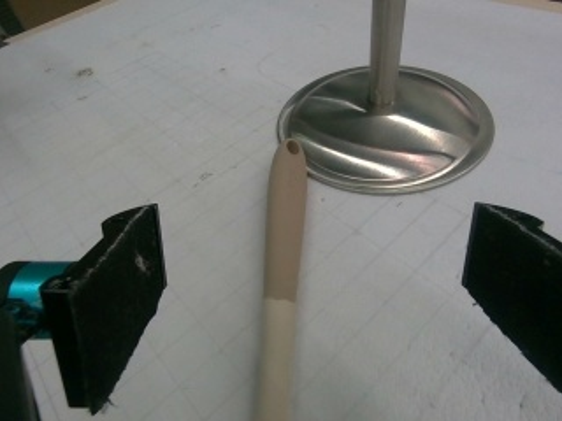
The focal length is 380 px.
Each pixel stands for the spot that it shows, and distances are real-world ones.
line length point (102, 309) to point (197, 404) ... 11.4 cm
line length point (359, 165) to point (264, 300) ... 10.8 cm
line length point (396, 206) to point (494, 379) ... 10.0 cm
farther of point (359, 165) and point (102, 309) ... point (359, 165)
far object point (494, 379) vs point (396, 206) ... point (396, 206)
